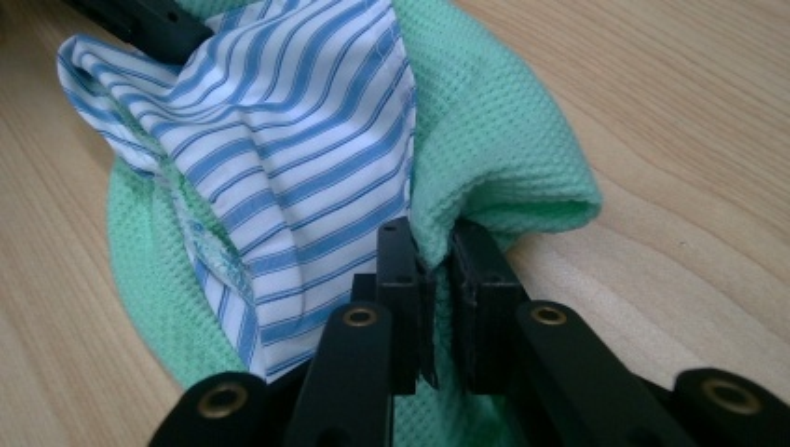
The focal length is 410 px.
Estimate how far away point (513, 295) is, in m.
0.071
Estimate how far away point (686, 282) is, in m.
0.111
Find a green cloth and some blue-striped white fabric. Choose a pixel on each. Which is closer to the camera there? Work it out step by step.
Green cloth: pixel (503, 176), depth ≈ 8.4 cm
Blue-striped white fabric: pixel (278, 120), depth ≈ 11.3 cm
Depths: 8.4 < 11.3
Closer to the camera: green cloth
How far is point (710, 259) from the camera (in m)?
0.113
